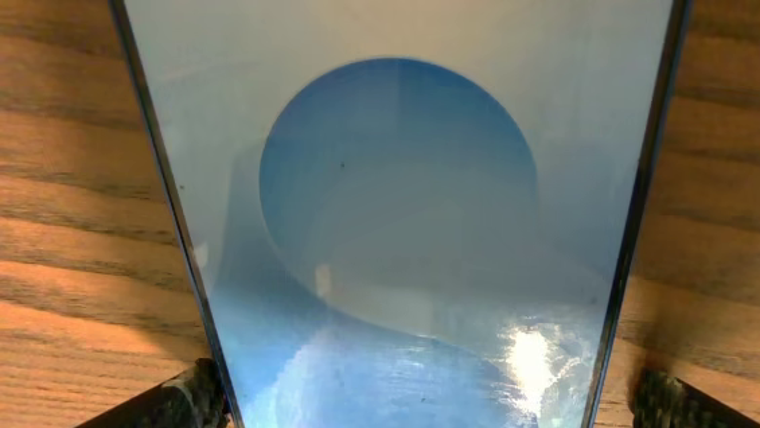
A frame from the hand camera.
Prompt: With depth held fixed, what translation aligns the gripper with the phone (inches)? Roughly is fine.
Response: 0 inches left and 2 inches up.

